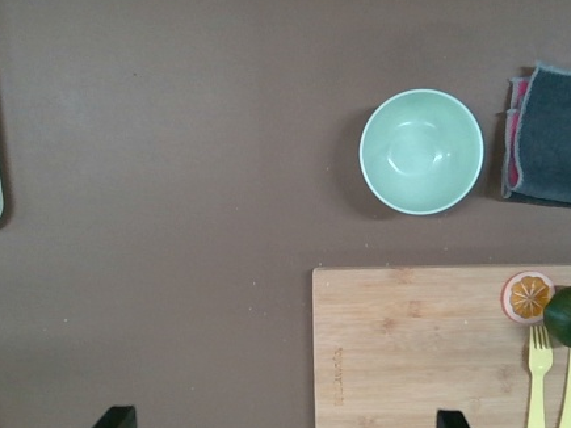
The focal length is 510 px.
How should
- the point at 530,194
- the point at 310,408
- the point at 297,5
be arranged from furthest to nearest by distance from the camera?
1. the point at 310,408
2. the point at 297,5
3. the point at 530,194

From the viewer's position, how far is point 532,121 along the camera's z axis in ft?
1.657

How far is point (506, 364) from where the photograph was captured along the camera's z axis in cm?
53.3

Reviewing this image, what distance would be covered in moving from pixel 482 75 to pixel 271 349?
1.225 ft

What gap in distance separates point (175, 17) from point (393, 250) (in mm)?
333

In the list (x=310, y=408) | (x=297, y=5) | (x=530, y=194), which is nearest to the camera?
(x=530, y=194)

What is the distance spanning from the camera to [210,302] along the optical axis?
1.860 feet

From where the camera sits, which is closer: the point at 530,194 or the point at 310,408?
the point at 530,194

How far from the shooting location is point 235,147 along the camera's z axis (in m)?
0.549

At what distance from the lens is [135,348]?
0.579 m

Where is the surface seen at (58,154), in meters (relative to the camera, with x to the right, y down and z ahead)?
(-0.242, -0.063, 0.564)

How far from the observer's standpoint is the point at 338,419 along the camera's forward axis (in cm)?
55.5

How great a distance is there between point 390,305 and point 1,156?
44.7 cm

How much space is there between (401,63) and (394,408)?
374mm

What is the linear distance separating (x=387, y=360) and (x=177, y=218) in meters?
0.276

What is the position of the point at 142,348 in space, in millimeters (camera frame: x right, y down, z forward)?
(-161, 152, 579)

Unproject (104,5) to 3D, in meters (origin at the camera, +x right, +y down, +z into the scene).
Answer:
(-0.185, -0.214, 0.545)

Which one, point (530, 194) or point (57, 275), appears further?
point (57, 275)

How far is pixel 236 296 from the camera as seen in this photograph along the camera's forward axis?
56.4 centimetres

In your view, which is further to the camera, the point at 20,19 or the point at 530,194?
the point at 20,19

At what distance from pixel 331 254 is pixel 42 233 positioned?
0.317 metres

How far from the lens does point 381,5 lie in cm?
52.3

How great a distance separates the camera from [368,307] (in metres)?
0.539
